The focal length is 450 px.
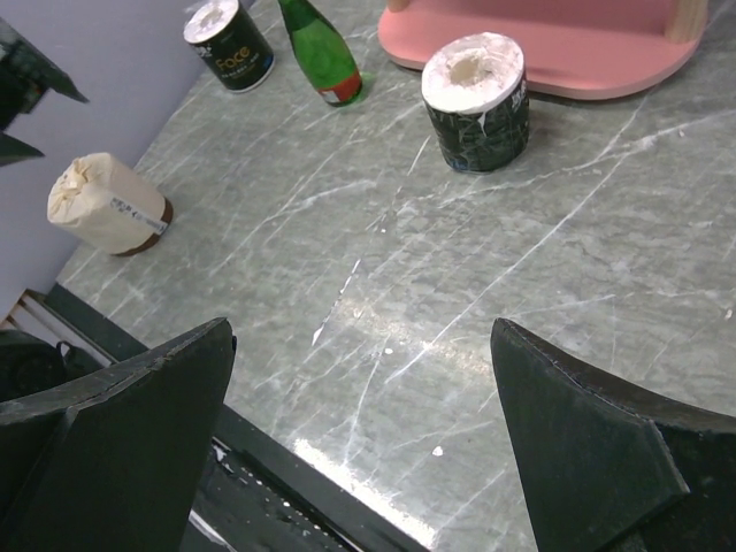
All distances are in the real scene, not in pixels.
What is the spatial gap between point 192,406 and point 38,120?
76.7 cm

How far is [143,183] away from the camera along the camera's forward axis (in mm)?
644

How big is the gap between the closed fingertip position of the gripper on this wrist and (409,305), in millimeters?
323

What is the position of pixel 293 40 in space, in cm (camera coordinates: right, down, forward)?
(-10.3, -28.9, 55.8)

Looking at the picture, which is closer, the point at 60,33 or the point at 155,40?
the point at 60,33

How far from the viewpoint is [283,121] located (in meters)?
0.67

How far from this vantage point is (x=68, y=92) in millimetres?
495

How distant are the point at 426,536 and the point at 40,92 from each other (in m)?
0.58

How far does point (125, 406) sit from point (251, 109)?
2.319 feet

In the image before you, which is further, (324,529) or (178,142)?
(178,142)

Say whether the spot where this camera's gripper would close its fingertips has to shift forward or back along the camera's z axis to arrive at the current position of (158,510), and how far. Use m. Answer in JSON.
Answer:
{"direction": "back", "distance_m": 0.050}

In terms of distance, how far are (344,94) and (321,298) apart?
0.29 metres

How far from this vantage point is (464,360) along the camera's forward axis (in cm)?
42.6

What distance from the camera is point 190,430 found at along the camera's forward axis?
0.12m

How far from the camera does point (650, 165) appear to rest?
0.44 metres

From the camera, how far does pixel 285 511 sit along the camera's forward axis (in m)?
0.43

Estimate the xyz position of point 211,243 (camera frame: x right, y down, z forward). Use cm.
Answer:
(-22.9, -4.2, 62.3)

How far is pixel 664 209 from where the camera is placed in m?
0.41

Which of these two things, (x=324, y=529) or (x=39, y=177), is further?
(x=39, y=177)

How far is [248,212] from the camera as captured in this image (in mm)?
620

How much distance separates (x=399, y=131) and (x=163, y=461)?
1.743 ft

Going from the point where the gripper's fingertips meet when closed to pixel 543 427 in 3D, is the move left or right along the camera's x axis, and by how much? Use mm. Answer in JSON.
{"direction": "right", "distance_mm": 43}

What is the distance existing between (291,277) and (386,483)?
0.839 feet

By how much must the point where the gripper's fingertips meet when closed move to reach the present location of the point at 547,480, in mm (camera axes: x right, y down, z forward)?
(44, 28, -49)

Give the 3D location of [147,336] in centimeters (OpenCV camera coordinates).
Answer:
(-30.4, 8.3, 59.5)

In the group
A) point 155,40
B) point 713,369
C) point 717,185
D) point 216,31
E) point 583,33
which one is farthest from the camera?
point 155,40

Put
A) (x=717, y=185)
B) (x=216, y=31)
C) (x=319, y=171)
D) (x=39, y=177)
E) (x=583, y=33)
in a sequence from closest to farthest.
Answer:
(x=717, y=185)
(x=583, y=33)
(x=319, y=171)
(x=216, y=31)
(x=39, y=177)
